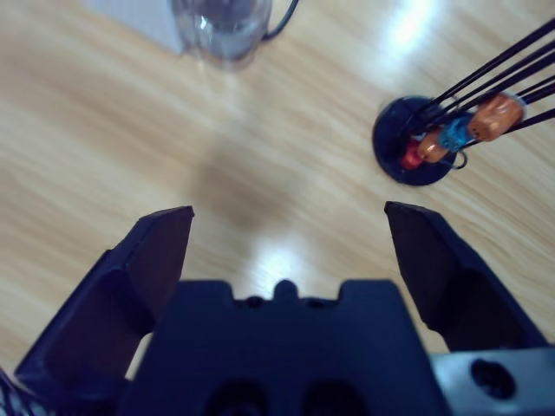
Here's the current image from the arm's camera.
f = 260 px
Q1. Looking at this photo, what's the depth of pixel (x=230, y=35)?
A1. The camera is separated from pixel (x=230, y=35) by 23.9 cm.

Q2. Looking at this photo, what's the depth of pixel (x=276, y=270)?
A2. The camera is separated from pixel (x=276, y=270) by 29.4 cm.

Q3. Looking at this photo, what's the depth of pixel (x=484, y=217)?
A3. The camera is separated from pixel (x=484, y=217) by 33.5 cm.

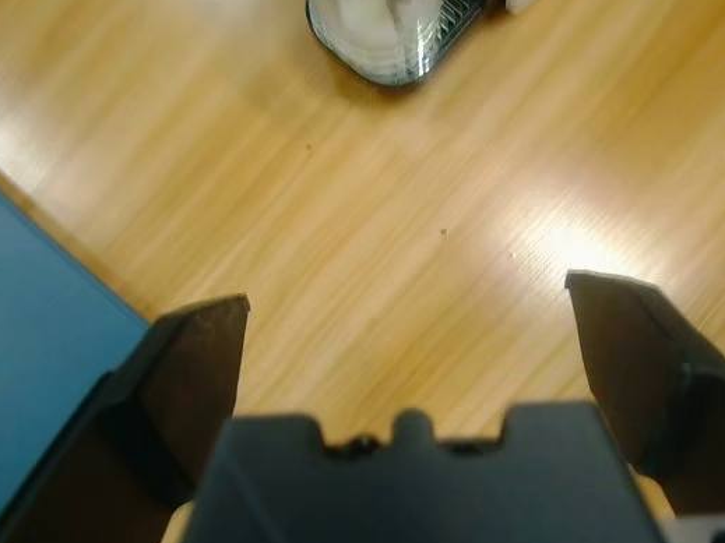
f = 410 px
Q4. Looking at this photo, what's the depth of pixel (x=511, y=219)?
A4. The camera is separated from pixel (x=511, y=219) by 25.5 cm.

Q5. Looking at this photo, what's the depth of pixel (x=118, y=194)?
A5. The camera is separated from pixel (x=118, y=194) by 28.0 cm.

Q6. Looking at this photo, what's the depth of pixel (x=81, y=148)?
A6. The camera is separated from pixel (x=81, y=148) by 28.5 cm.

